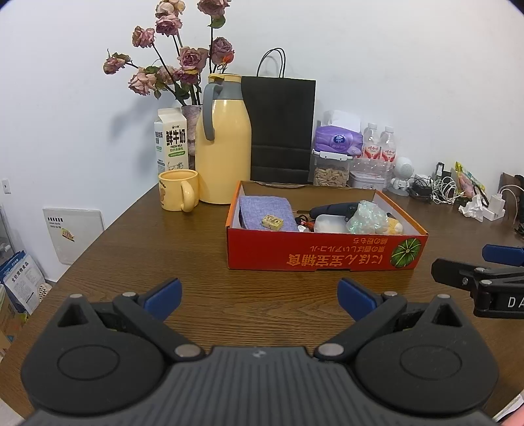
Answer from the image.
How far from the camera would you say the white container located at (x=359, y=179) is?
around 688 mm
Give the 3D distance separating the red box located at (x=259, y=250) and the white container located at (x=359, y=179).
around 484 mm
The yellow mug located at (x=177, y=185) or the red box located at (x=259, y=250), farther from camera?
the yellow mug
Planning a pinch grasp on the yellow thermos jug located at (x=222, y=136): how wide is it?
around 132 mm
